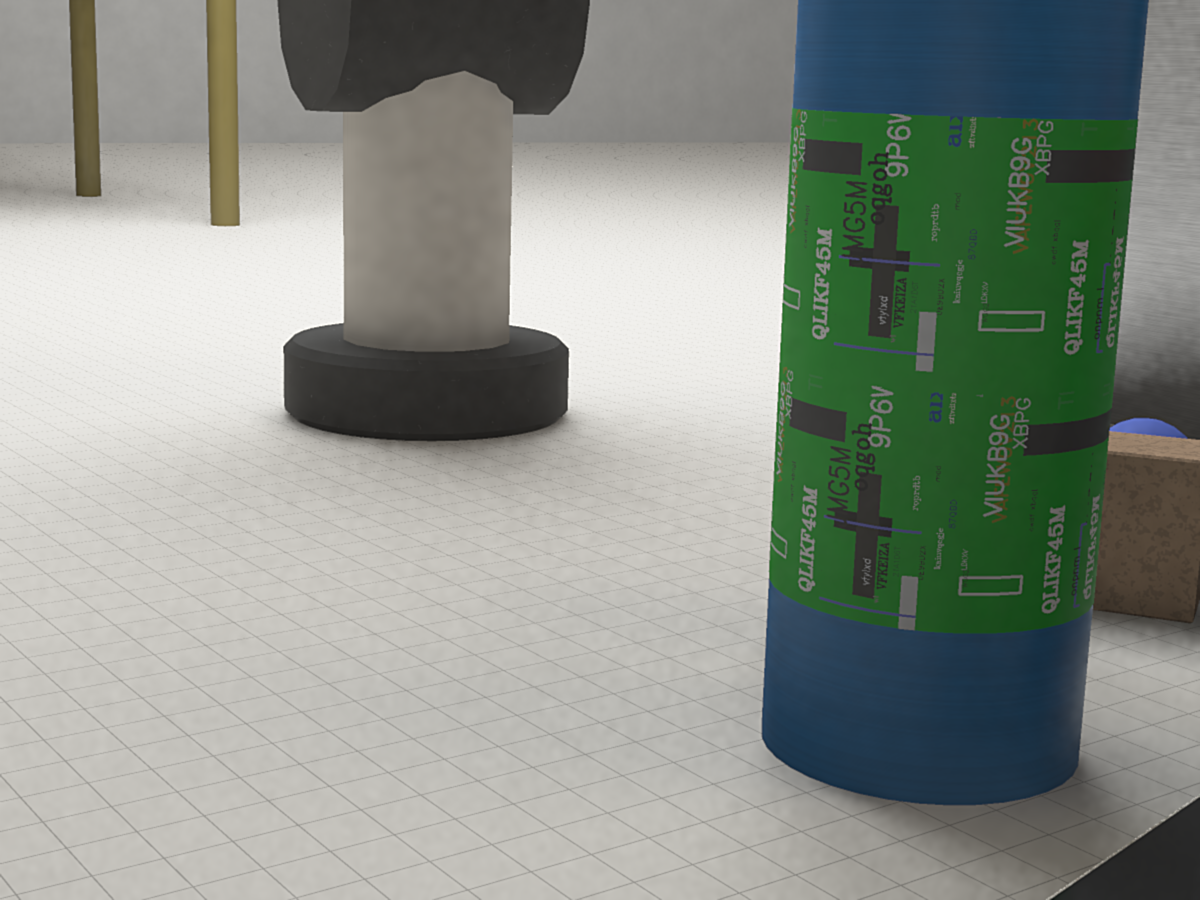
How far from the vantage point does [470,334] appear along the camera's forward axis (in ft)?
2.51

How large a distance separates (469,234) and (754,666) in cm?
33.5

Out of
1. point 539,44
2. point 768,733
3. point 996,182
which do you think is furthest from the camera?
point 539,44

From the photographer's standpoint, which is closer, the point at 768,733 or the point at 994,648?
the point at 994,648

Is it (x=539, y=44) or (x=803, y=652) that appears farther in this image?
(x=539, y=44)

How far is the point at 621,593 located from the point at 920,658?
168 millimetres

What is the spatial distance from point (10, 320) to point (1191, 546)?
75.7 centimetres

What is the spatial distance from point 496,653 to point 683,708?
63 millimetres

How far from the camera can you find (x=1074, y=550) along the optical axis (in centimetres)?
38.4

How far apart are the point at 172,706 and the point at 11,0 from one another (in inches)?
113.82

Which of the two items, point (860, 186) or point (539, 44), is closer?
point (860, 186)

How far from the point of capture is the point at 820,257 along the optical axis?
0.38 meters

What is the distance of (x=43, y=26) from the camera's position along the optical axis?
3078 mm

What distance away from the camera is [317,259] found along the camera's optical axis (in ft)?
4.64

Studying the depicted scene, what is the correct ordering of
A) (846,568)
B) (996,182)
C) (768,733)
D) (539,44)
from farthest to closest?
(539,44) > (768,733) > (846,568) > (996,182)

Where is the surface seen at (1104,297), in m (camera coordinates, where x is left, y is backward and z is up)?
(-0.109, -0.375, 0.033)

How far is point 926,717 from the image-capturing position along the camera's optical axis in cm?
38.2

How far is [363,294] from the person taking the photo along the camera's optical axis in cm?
76.4

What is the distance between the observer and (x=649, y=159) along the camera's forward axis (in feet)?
10.34

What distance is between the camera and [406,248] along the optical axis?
0.75 metres

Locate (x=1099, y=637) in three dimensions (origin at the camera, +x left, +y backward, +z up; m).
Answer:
(-0.145, -0.506, -0.055)

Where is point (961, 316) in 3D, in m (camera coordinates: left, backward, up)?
(-0.075, -0.363, 0.028)

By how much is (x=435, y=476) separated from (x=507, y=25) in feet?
0.65
